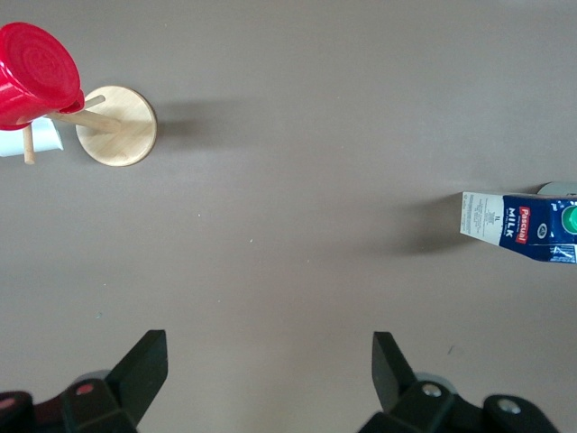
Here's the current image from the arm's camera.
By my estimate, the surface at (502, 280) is 0.608 meters from the camera.
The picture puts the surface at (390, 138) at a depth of 0.571 meters.
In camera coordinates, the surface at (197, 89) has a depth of 0.555 meters.
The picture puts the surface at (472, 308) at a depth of 0.614 meters.
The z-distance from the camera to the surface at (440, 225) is 0.592 meters.
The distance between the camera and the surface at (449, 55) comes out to 0.554 meters.
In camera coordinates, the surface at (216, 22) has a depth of 0.541 meters.
